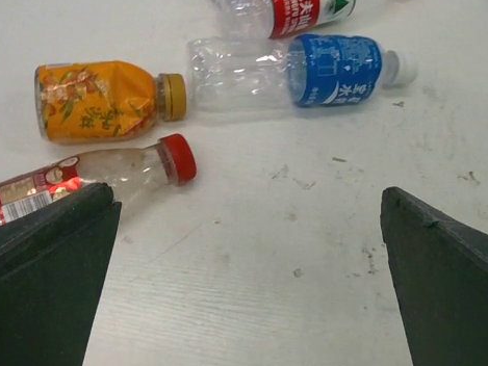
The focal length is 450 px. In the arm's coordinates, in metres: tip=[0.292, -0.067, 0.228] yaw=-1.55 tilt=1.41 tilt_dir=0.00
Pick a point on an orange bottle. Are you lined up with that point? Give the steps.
Orange bottle: at (103, 101)
Where the gripper would land if lowered vertically: (218, 308)
Offset right in the image ≈ -0.101 m
Offset up in the image ≈ 0.145 m
Image right, in the arm's axes = (cos(yaw), sin(yaw)) = (cos(-1.55), sin(-1.55)) = (0.021, -1.000)
Image up, in the arm's axes = (-sin(yaw), cos(yaw)) = (1.000, 0.021)
Move = offset right × image right + offset up × image up = -0.101 × (0.021, -1.000) + 0.145 × (1.000, 0.021) = (0.143, 0.104) m
Goal = tip + move = (0.292, -0.067) + (0.143, 0.104) = (0.435, 0.037) m
Length of the move = √(0.143² + 0.104²) = 0.177 m
Lined up (within 0.02 m)? 0.177 ≥ 0.02, so no
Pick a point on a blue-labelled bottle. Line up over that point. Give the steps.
Blue-labelled bottle: at (256, 77)
Where the gripper would land if lowered vertically: (218, 308)
Offset right in the image ≈ 0.024 m
Offset up in the image ≈ 0.211 m
Image right, in the arm's axes = (cos(yaw), sin(yaw)) = (cos(-1.55), sin(-1.55)) = (0.021, -1.000)
Image up, in the arm's axes = (-sin(yaw), cos(yaw)) = (1.000, 0.021)
Move = offset right × image right + offset up × image up = 0.024 × (0.021, -1.000) + 0.211 × (1.000, 0.021) = (0.212, -0.020) m
Goal = tip + move = (0.292, -0.067) + (0.212, -0.020) = (0.504, -0.087) m
Length of the move = √(0.212² + (-0.020)²) = 0.213 m
Lined up already (within 0.02 m)? 0.213 ≥ 0.02, so no
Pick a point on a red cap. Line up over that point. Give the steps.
Red cap: at (177, 147)
Where the gripper would land if lowered vertically: (218, 308)
Offset right in the image ≈ -0.041 m
Offset up in the image ≈ 0.114 m
Image right, in the arm's axes = (cos(yaw), sin(yaw)) = (cos(-1.55), sin(-1.55)) = (0.021, -1.000)
Image up, in the arm's axes = (-sin(yaw), cos(yaw)) = (1.000, 0.021)
Move = offset right × image right + offset up × image up = -0.041 × (0.021, -1.000) + 0.114 × (1.000, 0.021) = (0.113, 0.043) m
Goal = tip + move = (0.292, -0.067) + (0.113, 0.043) = (0.405, -0.024) m
Length of the move = √(0.113² + 0.043²) = 0.121 m
Lined up already (within 0.02 m)? 0.121 ≥ 0.02, so no
